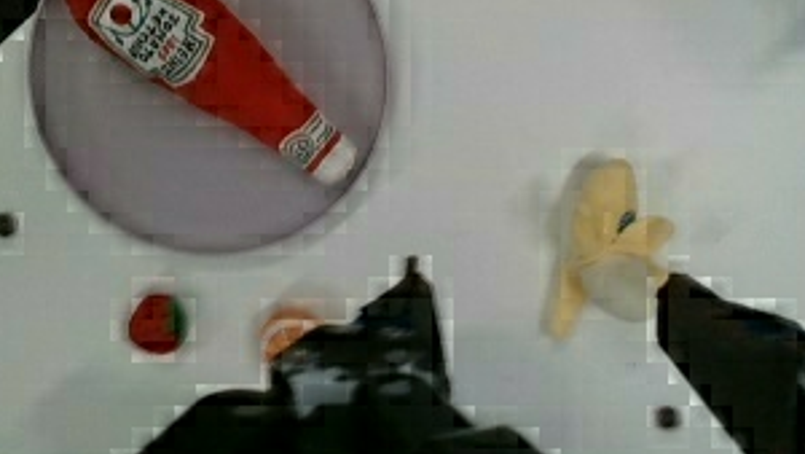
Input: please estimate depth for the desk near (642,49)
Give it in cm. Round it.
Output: Roughly 60 cm from the viewpoint.
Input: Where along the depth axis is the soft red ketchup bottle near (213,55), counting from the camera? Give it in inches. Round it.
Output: Estimated at 21 in.
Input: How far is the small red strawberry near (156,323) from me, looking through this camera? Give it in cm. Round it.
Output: The depth is 58 cm.
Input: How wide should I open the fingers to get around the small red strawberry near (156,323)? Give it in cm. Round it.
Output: About 4 cm across.
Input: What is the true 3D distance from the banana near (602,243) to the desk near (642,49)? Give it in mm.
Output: 144 mm or so.
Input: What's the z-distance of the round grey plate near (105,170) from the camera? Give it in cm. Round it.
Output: 58 cm or so.
